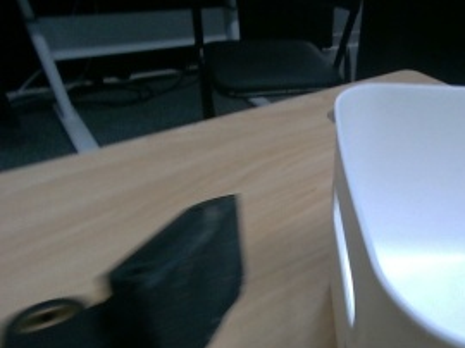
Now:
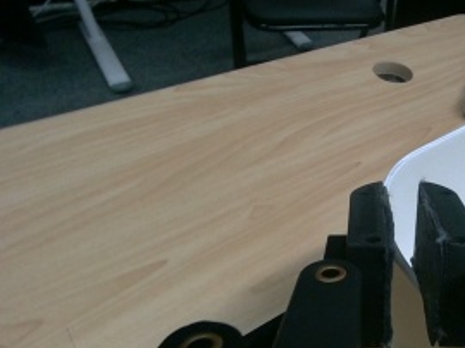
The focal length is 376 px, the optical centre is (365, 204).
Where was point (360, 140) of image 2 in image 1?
[316, 170]
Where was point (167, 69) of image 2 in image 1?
hidden
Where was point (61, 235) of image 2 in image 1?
[37, 261]
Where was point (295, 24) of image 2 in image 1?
[261, 91]
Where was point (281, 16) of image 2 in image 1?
[248, 84]
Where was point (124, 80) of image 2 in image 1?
hidden
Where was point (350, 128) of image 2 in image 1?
[307, 161]
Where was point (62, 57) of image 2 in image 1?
[35, 137]
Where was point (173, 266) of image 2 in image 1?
hidden
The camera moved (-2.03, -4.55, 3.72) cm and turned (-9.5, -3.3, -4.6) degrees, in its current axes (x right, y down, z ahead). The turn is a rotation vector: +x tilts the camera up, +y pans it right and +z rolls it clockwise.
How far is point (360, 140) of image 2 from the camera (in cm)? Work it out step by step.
Match in image 1: (316, 170)
Lens distortion: small
Without the rotation = (316, 170) rotated by (9.5, 3.3, 4.6) degrees = (342, 103)
Parallax in y = 103 - 140 = -37 px
Pixels from centre = 103 - 204 = -101 px
Depth = (focal length × move down - pixels from centre × move ahead) / parallax = (376 × (-4.55) - (-101) × 3.72) / (-37) = (-1710.8 - (-375.72)) / (-37) = -1335.08 / (-37) = 36.1 cm
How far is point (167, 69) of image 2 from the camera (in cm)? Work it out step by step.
Match in image 1: hidden, so can't triangulate
Depth ≈ 142.1 cm
